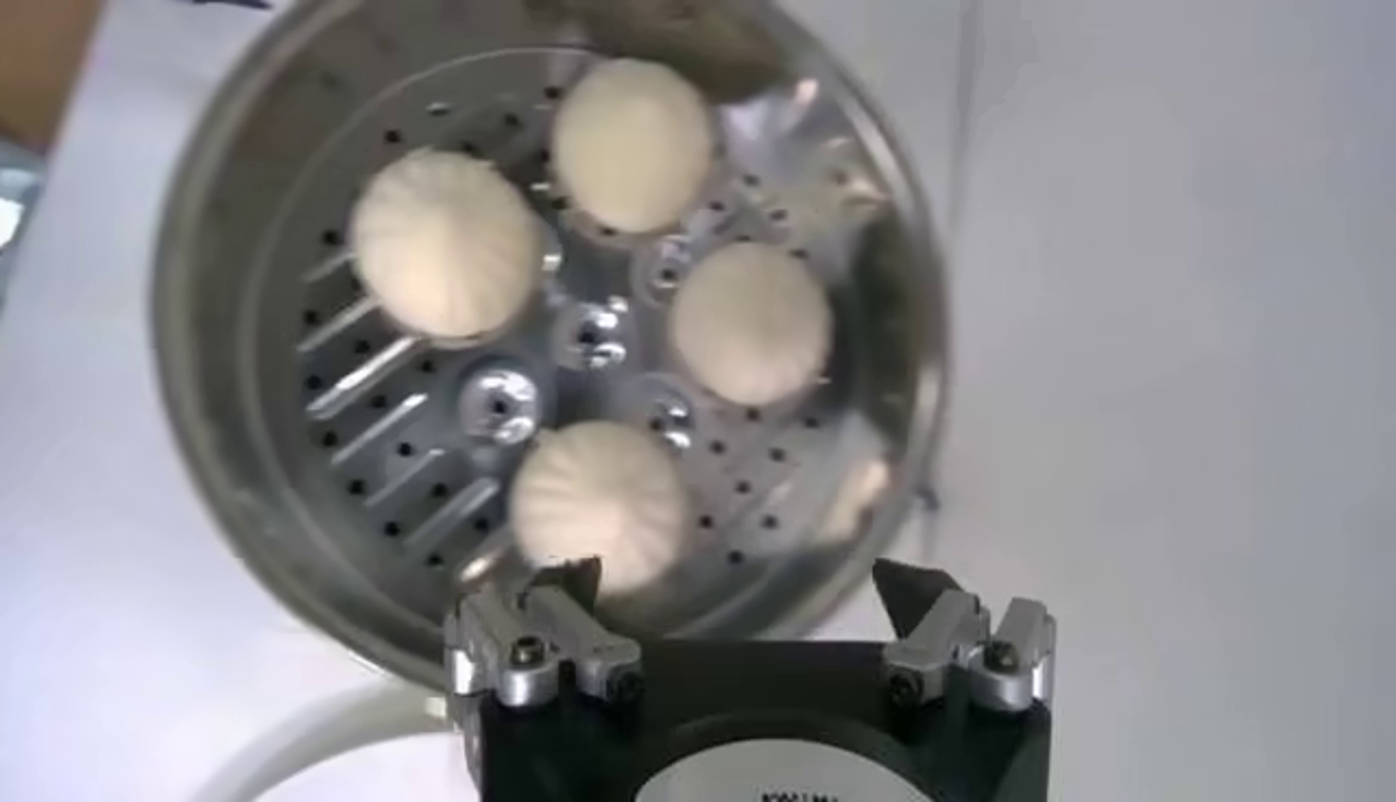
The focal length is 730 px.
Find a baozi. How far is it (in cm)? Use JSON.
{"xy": [749, 321], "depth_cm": 32.4}
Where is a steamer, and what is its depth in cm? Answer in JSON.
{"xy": [217, 391], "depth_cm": 24.8}
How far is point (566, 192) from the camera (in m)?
0.339
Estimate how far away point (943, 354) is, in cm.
30.8
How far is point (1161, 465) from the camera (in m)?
0.595
